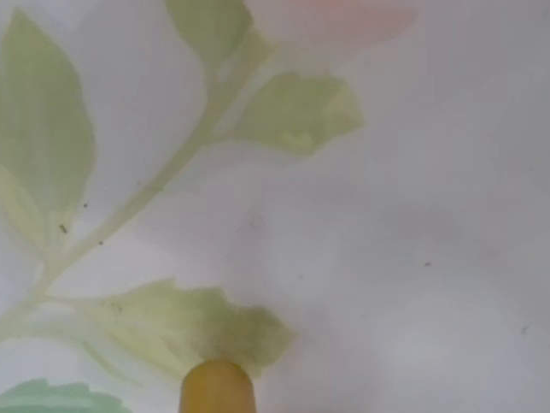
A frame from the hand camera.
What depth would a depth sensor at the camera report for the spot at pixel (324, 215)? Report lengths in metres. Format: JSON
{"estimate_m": 0.138}
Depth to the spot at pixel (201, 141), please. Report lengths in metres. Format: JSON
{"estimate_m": 0.129}
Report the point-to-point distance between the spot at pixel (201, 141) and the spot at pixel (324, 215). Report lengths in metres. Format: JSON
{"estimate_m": 0.033}
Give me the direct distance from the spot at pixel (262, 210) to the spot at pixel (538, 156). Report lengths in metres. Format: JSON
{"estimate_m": 0.064}
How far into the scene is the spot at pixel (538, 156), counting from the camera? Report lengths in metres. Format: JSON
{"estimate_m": 0.139}
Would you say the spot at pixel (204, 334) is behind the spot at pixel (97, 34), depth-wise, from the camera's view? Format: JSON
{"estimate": true}
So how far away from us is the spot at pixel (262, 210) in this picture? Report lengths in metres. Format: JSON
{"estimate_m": 0.136}
